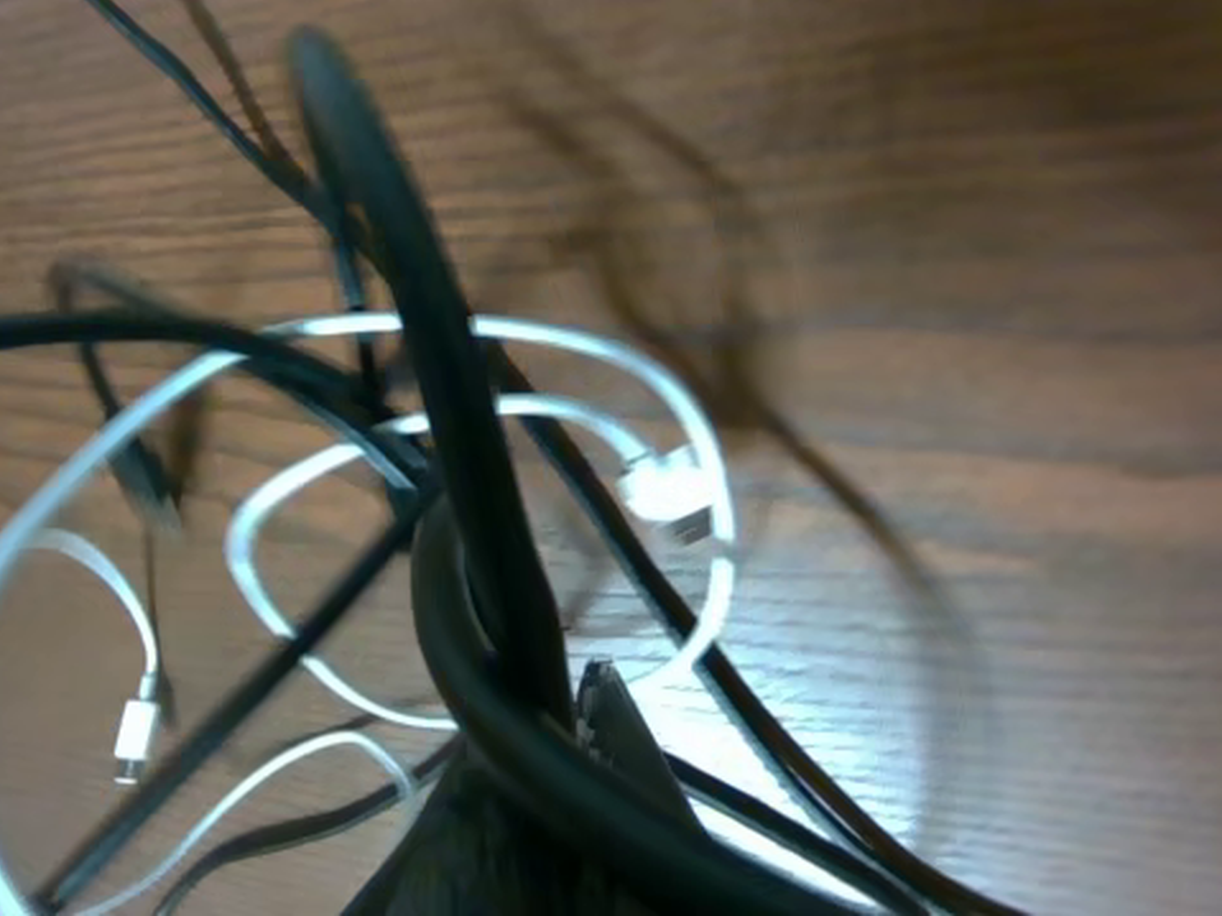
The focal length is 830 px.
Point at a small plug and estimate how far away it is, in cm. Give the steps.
Location: (664, 486)
Edge pixels: (650, 457), (693, 541)
Size in the image = sqrt((693 - 650)^2 + (541 - 457)^2) = 94 px
True size: about 2.2 cm
Depth = focal length * true size / size in the image = 830 * 2.2 / 94 = 19.4 cm
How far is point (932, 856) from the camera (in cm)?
18.5
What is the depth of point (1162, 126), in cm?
15.3
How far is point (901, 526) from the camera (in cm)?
17.9
